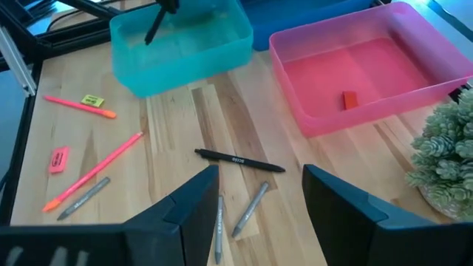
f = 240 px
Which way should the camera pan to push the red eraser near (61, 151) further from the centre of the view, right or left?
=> right
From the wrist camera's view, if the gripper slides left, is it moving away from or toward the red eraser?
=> toward
